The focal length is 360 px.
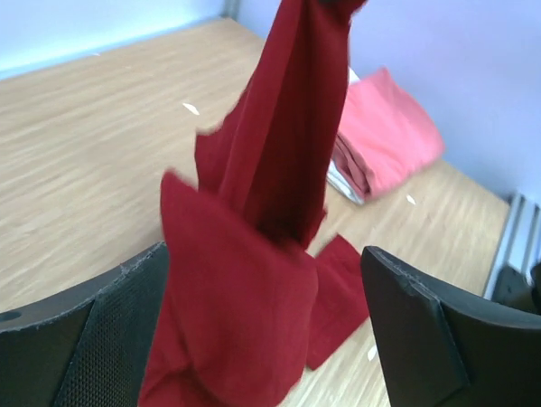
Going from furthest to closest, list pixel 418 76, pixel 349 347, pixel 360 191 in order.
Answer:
1. pixel 418 76
2. pixel 360 191
3. pixel 349 347

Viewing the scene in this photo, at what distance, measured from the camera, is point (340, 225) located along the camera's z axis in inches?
19.52

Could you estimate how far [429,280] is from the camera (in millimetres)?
102

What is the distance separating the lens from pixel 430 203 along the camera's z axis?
1.895 ft

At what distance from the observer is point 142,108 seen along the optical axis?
1.765 feet

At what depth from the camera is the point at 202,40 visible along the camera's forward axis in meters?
0.711

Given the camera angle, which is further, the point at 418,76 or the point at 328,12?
the point at 418,76

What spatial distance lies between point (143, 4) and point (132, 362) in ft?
2.295

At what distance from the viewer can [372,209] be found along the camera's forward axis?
20.99 inches

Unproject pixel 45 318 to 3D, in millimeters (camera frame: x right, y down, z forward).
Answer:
(-47, 24, 73)

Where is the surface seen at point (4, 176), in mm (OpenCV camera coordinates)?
(-304, -30, 406)

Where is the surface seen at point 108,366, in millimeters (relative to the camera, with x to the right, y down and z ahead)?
(-43, 43, 93)

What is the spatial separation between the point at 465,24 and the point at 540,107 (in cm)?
18.1

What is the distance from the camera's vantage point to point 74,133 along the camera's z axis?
47.2 cm

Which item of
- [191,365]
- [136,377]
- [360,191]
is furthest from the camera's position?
[360,191]

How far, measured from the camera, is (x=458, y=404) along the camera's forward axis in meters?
0.075

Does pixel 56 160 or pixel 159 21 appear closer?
pixel 56 160

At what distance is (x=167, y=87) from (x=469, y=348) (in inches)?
23.52

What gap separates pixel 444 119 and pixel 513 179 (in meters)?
0.169

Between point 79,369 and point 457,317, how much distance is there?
84 mm

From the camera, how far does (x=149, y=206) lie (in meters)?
0.432

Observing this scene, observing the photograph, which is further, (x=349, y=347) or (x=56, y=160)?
(x=56, y=160)

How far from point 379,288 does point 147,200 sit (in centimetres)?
36.6
